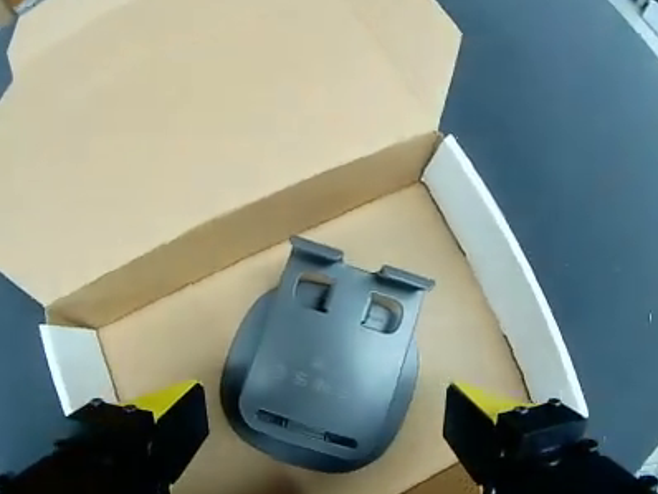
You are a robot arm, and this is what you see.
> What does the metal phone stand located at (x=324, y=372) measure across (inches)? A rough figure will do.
Just about 3 in.
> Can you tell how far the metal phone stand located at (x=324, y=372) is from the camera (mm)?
Roughly 128 mm.
